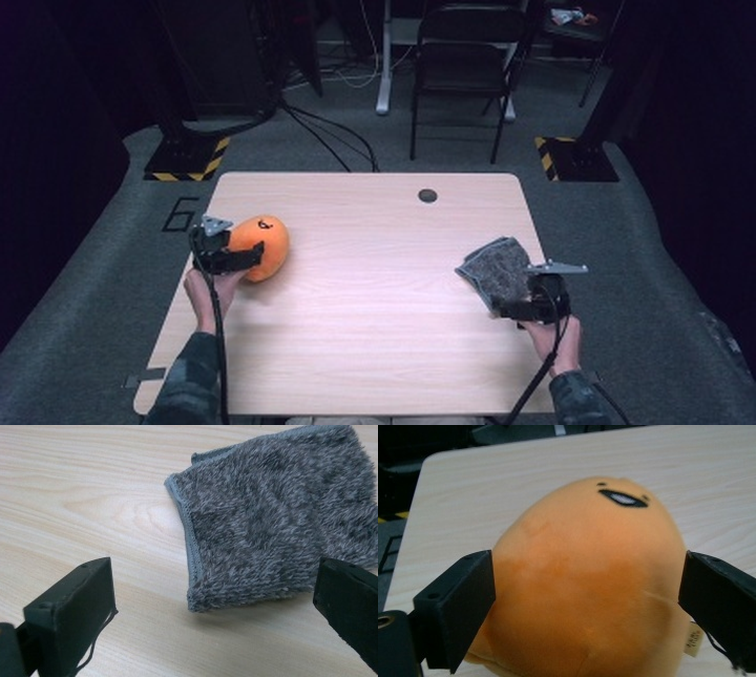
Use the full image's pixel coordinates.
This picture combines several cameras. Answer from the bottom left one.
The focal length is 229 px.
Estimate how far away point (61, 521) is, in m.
0.215
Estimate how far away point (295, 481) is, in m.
0.160
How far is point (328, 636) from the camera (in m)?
0.144
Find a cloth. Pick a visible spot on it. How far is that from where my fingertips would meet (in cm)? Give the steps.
Where the fingertips would meet: at (211, 564), depth ≈ 11.2 cm
Cloth: at (276, 514), depth ≈ 14.9 cm
Forward = object depth − fingertip depth = 14.9 − 11.2 = 3.7 cm
Right of the fingertips ≈ 4.5 cm
Down from the fingertips ≈ -3.0 cm
Distance = √(forward² + right² + down²) = √(3.7² + 4.5² + (-3.0)²) = 6.6 cm
